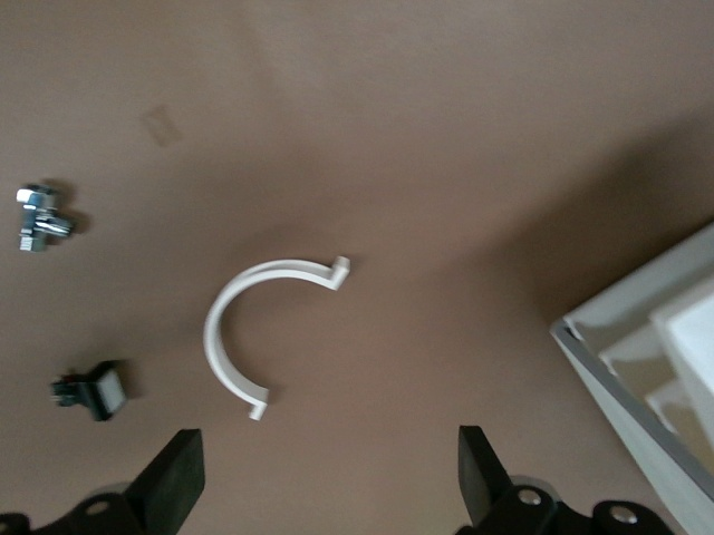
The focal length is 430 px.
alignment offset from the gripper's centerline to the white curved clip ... Left 1.8 cm, up 3.6 cm.
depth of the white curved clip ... 40.2 cm.
